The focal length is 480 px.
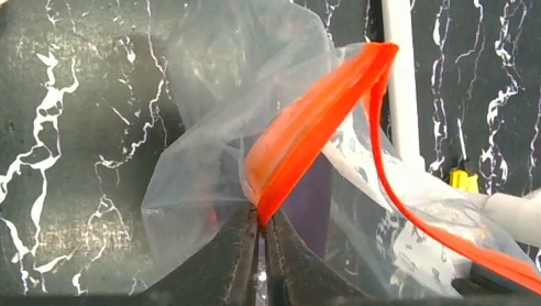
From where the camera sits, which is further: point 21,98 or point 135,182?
point 135,182

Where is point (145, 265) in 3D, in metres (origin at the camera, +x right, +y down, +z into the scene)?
(-0.099, 0.089, 0.373)

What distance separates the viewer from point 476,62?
532 millimetres

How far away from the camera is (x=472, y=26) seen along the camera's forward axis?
1.719 feet

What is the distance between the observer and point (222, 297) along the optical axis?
77 millimetres

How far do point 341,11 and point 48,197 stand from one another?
0.294m

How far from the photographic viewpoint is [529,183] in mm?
599

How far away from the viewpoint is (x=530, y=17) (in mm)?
569

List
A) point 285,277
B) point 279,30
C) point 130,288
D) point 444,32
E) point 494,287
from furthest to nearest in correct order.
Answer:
point 444,32 → point 279,30 → point 130,288 → point 494,287 → point 285,277

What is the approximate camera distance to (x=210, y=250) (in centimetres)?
10.2

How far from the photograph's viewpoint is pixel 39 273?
0.337 meters

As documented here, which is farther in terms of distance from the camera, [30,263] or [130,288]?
[130,288]

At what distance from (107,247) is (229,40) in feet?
0.622

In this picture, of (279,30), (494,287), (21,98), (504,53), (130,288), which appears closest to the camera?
(494,287)

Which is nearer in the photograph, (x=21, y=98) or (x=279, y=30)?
(x=21, y=98)

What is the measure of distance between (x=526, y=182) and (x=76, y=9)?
1.790ft

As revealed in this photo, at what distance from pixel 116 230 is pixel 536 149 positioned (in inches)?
20.35

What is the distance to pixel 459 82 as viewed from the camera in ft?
1.712

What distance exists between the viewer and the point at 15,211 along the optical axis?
1.070 ft

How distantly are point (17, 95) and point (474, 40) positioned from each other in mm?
457

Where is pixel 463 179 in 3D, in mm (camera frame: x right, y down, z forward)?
(209, 29, 514)

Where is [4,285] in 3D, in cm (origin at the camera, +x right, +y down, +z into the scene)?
(-18.5, 9.2, 32.7)

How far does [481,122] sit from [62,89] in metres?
0.442
